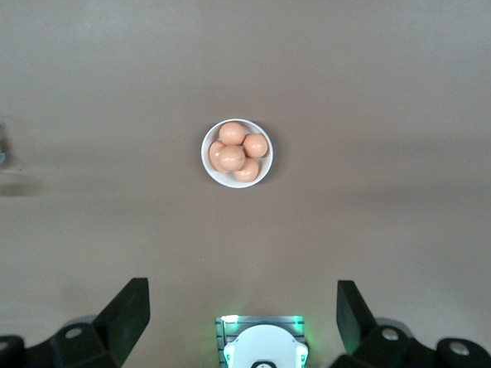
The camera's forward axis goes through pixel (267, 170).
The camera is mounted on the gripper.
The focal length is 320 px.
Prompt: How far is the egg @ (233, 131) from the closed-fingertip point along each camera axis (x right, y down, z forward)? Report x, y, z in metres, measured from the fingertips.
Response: [-0.044, -0.123, 0.357]

